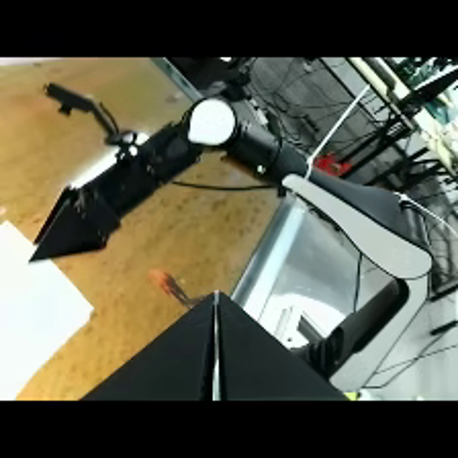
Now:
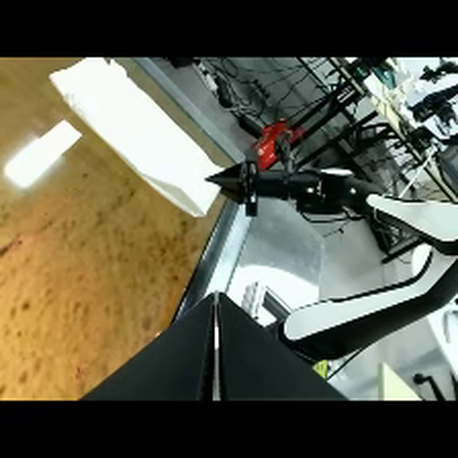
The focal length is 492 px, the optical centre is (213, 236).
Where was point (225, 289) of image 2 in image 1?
[261, 311]
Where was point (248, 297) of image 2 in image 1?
[283, 320]
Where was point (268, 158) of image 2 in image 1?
hidden
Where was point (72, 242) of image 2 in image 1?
[120, 258]
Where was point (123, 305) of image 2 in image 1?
[163, 319]
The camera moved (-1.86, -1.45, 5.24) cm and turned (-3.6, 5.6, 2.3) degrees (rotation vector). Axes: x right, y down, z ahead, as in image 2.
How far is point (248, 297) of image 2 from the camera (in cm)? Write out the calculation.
In image 1: (283, 320)
Lens distortion: small
Without the rotation = (283, 320) rotated by (3.6, -5.6, -2.3) degrees = (237, 286)
Shift in x = 237 - 248 = -11 px
Pixels from centre = 237 - 213 = 24 px
Depth = (focal length * move right - pixels from centre * move ahead) / shift = (492 * (-1.86) - 24 * 5.24) / (-11) = (-915.12 - 125.76) / (-11) = -1040.88 / (-11) = 94.6 cm
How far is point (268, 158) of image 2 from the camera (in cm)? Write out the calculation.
In image 1: hidden, so can't triangulate
Estimated depth ~ 267.8 cm
